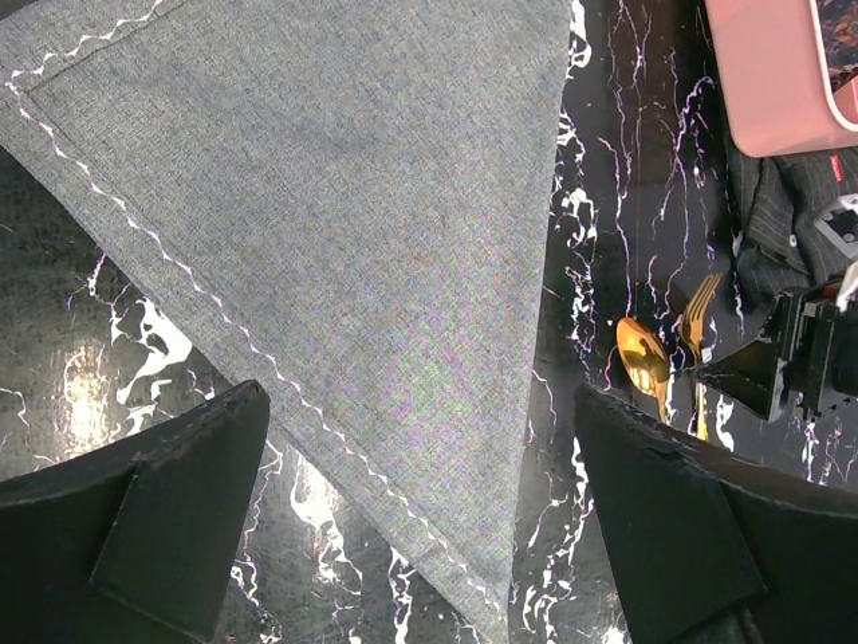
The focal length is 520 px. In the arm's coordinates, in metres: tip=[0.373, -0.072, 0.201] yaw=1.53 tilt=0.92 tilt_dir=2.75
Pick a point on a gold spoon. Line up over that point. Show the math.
Gold spoon: pixel (641, 352)
Spot straight below the gripper: (297, 351)
Error right in the image ≈ 0.276 m
Error up in the image ≈ -0.005 m
Image right, in the arm's axes = (cos(yaw), sin(yaw)) = (cos(1.53), sin(1.53)) = (0.041, 0.999)
Image up, in the arm's axes = (-sin(yaw), cos(yaw)) = (-0.999, 0.041)
Move = error right × image right + error up × image up = 0.276 × (0.041, 0.999) + (-0.005) × (-0.999, 0.041) = (0.016, 0.276) m
New position = tip + move = (0.373, -0.072) + (0.016, 0.276) = (0.389, 0.204) m
Distance to move = √(0.016² + 0.276²) = 0.276 m
Lined up before the move (within 0.02 m)? 0.276 ≥ 0.02, so no
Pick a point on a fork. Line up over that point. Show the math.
Fork: pixel (695, 311)
Spot straight below the gripper: (297, 351)
Error right in the image ≈ 0.344 m
Error up in the image ≈ 0.030 m
Image right, in the arm's axes = (cos(yaw), sin(yaw)) = (cos(1.53), sin(1.53)) = (0.041, 0.999)
Image up, in the arm's axes = (-sin(yaw), cos(yaw)) = (-0.999, 0.041)
Move = error right × image right + error up × image up = 0.344 × (0.041, 0.999) + 0.030 × (-0.999, 0.041) = (-0.016, 0.345) m
New position = tip + move = (0.373, -0.072) + (-0.016, 0.345) = (0.357, 0.273) m
Distance to move = √((-0.016)² + 0.345²) = 0.345 m
Lined up before the move (within 0.02 m)? 0.345 ≥ 0.02, so no
